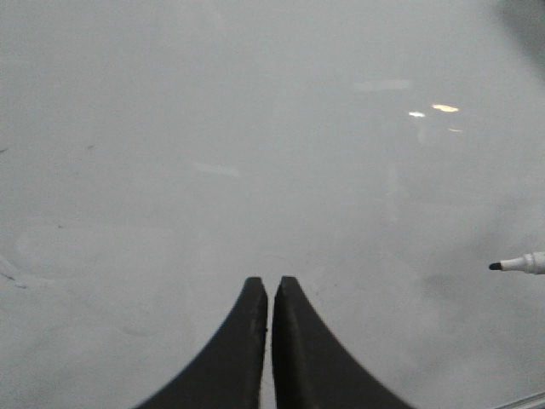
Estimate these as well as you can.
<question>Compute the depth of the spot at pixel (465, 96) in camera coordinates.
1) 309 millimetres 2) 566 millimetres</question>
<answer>1) 309 millimetres</answer>
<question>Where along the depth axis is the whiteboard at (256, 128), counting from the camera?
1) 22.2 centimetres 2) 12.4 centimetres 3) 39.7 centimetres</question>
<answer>1) 22.2 centimetres</answer>
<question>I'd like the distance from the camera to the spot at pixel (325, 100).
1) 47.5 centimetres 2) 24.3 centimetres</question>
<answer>2) 24.3 centimetres</answer>
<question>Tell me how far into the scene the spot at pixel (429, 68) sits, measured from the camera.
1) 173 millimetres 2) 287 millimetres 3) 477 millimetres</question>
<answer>2) 287 millimetres</answer>
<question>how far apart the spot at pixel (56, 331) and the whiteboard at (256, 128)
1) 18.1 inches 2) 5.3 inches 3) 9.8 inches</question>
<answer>2) 5.3 inches</answer>
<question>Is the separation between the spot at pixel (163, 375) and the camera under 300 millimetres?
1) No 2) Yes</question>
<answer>2) Yes</answer>
